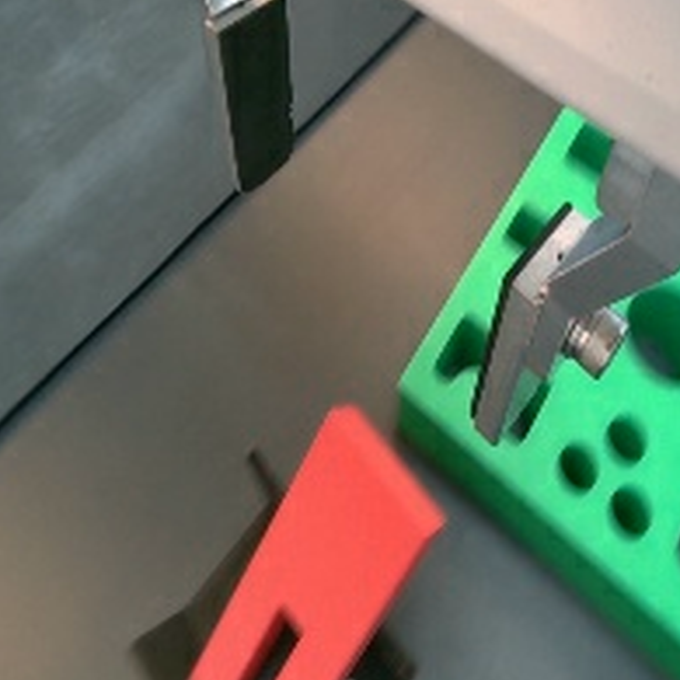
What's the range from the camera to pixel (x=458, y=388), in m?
Its depth is about 0.325 metres.
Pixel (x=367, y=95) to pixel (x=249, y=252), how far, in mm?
Approximately 153 millimetres.
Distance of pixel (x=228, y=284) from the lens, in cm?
The depth is 42.1 centimetres.
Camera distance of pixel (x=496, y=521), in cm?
Maybe 34.4 centimetres.
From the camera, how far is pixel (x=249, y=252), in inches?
I'd estimate 16.9 inches.
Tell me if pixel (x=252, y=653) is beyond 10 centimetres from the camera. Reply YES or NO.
YES
